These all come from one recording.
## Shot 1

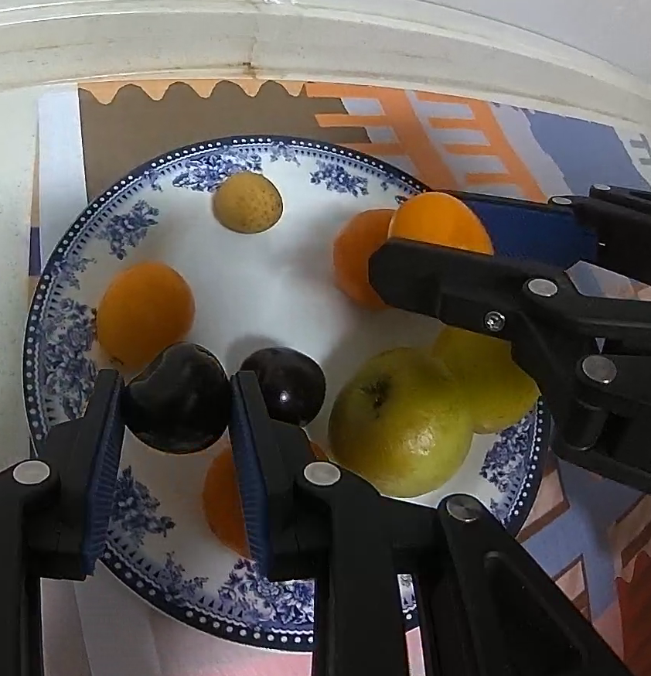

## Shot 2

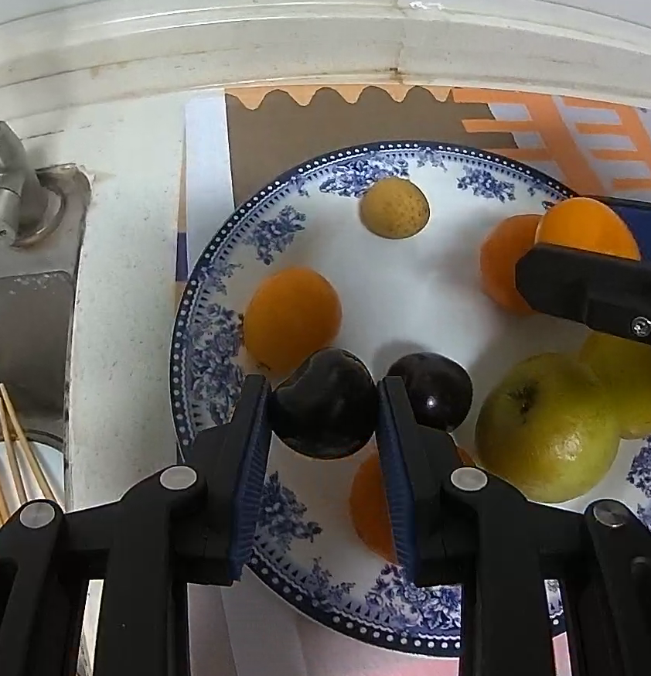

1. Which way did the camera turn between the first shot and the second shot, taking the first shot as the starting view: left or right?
left
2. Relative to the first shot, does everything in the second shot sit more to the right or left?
right
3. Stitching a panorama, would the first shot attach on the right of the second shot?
yes
